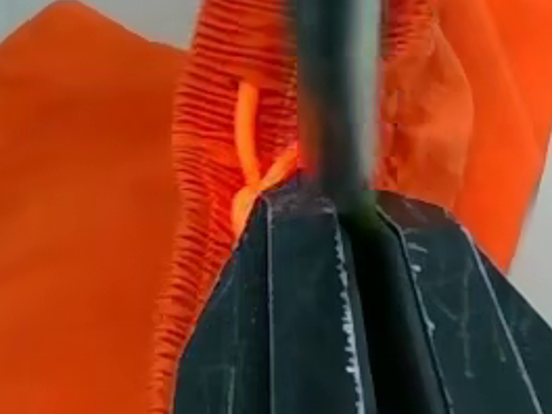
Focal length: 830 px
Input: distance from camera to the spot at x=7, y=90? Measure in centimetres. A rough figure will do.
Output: 31
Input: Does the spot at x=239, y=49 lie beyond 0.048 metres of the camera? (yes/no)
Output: yes
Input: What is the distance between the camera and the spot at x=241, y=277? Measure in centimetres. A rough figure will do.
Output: 7
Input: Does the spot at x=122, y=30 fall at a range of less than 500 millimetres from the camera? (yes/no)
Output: yes
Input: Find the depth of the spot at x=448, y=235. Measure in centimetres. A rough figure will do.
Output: 8
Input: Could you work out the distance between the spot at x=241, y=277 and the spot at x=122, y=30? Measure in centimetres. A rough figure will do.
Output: 26
